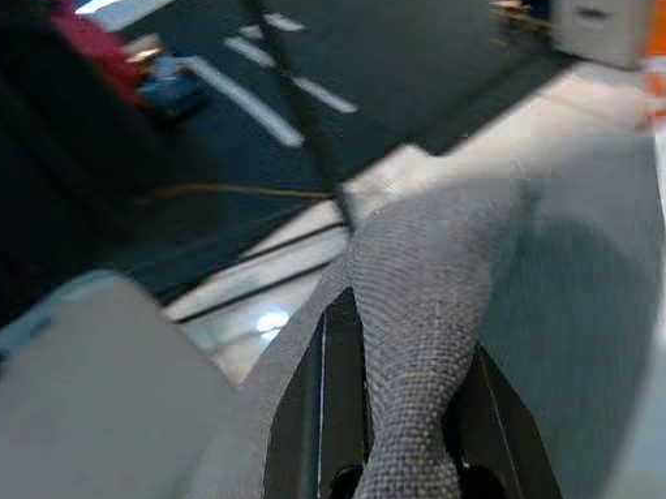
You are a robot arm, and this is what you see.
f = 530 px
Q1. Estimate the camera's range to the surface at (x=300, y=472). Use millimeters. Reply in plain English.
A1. From the viewpoint of this photo, the surface at (x=300, y=472) is 66 mm away.

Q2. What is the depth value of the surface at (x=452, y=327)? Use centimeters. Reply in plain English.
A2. The depth of the surface at (x=452, y=327) is 7.5 cm.

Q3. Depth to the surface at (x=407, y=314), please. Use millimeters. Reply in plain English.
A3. In this image, the depth of the surface at (x=407, y=314) is roughly 77 mm.

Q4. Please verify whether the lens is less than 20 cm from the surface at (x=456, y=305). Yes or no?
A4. yes

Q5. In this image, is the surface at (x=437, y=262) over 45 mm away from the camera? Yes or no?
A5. yes

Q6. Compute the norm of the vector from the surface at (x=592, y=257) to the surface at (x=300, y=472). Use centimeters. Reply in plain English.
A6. Measured in 3D, the distance from the surface at (x=592, y=257) to the surface at (x=300, y=472) is 10.1 cm.

